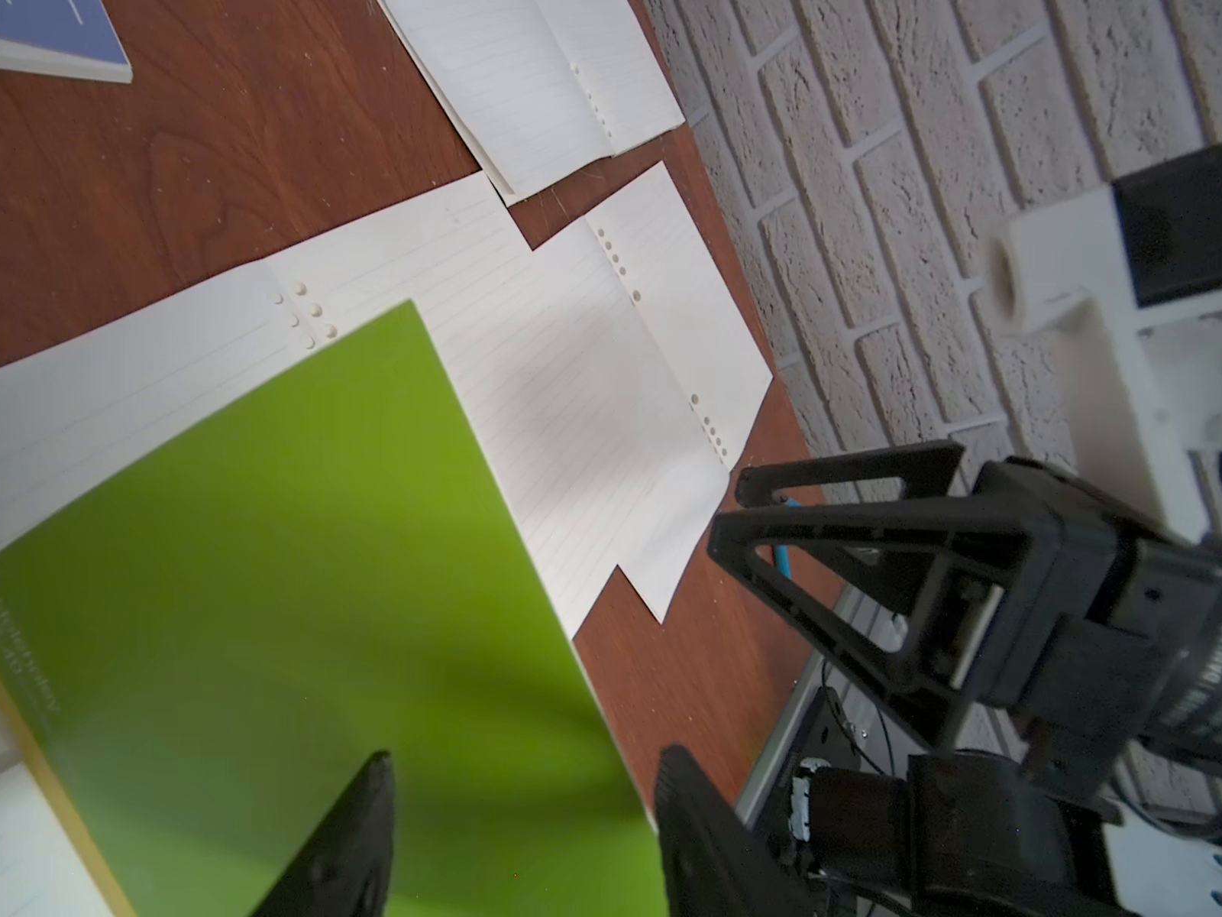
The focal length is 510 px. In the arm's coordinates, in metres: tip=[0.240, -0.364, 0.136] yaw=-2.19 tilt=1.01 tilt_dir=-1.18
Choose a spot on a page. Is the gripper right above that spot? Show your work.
Page: at (644, 224)
Spot straight below the gripper: (536, 756)
Offset right in the image ≈ 0.195 m
Offset up in the image ≈ 0.305 m
Image right, in the arm's axes = (cos(yaw), sin(yaw)) = (cos(-2.19), sin(-2.19)) = (-0.580, -0.814)
Image up, in the arm's axes = (-sin(yaw), cos(yaw)) = (0.814, -0.580)
Move = offset right · image right + offset up · image up = 0.195 · (-0.580, -0.814) + 0.305 · (0.814, -0.580) = (0.135, -0.336) m
Target = tip + move = (0.240, -0.364) + (0.135, -0.336) = (0.375, -0.700) m
Length of the move = √(0.135² + (-0.336)²) = 0.362 m
Lined up (within 0.02 m)? 0.362 ≥ 0.02, so no
